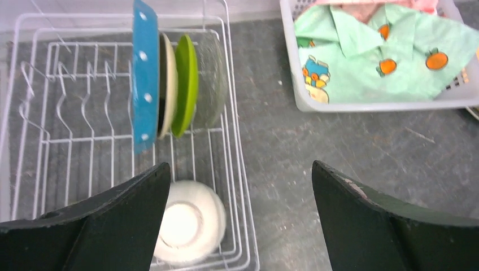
Would the rack near 73,113 appear on the right or left if this photo were shown unmirrored?
left

If this image were split down the middle into two tiles, which tile would hold the part of the blue dotted plate near 145,79, right or left?
left

